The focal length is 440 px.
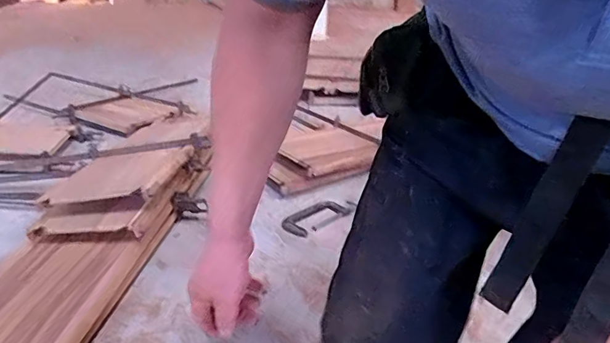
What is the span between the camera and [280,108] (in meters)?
0.434

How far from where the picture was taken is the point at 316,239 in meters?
1.419

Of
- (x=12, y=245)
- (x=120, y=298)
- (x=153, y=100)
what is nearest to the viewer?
(x=120, y=298)

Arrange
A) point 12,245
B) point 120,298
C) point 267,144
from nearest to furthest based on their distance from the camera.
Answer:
point 267,144, point 120,298, point 12,245

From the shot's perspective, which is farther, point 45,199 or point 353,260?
point 45,199

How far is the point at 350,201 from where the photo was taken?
5.372 feet

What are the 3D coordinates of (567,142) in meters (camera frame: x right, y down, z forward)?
(0.221, -0.024, 0.373)

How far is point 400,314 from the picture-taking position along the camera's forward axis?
20.23 inches

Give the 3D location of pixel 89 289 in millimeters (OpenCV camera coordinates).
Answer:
(-520, 283, 1071)

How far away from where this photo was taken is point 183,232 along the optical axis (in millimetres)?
1408

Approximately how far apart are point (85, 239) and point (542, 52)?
49.55 inches

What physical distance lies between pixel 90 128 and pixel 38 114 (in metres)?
0.252

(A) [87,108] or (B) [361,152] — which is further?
(A) [87,108]

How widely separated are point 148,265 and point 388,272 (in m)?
0.961

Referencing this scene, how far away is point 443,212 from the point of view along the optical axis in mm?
497

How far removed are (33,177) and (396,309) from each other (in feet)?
5.088

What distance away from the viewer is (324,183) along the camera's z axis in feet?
5.377

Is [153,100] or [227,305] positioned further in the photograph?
[153,100]

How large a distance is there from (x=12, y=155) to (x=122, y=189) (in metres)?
0.769

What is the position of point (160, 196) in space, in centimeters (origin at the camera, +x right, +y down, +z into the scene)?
(-40.6, 7.0, 124.6)

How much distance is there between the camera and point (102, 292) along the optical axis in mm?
1080

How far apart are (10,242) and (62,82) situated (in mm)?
1333

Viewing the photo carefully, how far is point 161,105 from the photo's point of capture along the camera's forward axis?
2334mm
